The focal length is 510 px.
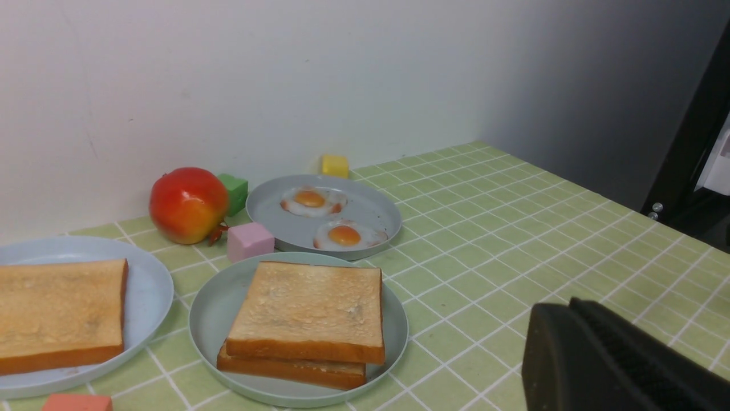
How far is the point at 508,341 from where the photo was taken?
1.602 feet

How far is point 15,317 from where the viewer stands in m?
0.392

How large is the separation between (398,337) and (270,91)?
341mm

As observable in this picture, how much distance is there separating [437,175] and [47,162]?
1.723ft

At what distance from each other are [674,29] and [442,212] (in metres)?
1.131

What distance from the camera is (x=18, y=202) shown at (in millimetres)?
490

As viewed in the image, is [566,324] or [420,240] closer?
[566,324]

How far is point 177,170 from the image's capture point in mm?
529

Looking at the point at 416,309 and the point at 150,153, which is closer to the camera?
the point at 416,309

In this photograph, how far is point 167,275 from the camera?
463mm

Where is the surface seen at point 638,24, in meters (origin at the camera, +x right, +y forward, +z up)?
(0.647, 1.241, 0.450)

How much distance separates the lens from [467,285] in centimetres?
56.0

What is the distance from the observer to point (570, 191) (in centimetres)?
84.4

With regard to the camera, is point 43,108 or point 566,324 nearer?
point 566,324

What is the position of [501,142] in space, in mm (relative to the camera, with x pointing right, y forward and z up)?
(271, 1050, 142)

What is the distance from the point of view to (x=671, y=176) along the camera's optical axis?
0.852 meters

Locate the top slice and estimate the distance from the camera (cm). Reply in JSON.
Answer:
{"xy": [308, 302], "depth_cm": 42.1}

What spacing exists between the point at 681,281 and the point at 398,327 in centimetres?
40.1
